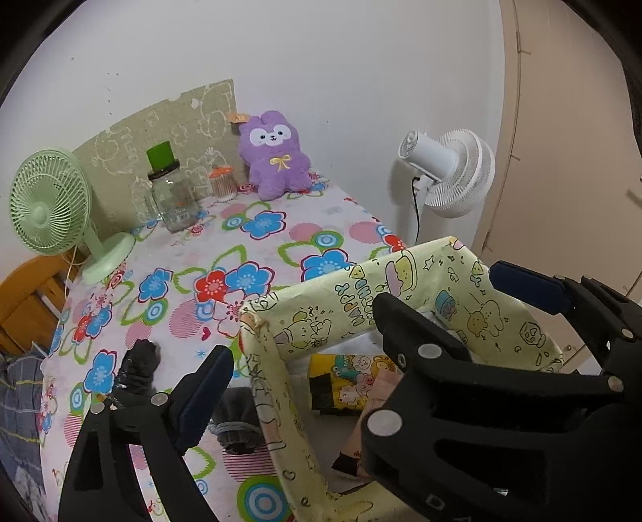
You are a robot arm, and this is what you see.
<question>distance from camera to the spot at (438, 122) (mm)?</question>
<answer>676 millimeters.</answer>
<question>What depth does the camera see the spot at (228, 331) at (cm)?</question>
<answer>27.2 centimeters.</answer>
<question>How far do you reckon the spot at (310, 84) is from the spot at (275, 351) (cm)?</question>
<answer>62.0 centimeters.</answer>
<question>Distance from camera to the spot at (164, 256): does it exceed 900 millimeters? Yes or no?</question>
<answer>No.</answer>
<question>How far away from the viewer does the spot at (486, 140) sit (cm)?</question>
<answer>77.5 centimeters.</answer>
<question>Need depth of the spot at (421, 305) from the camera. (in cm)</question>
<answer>24.8 centimeters.</answer>
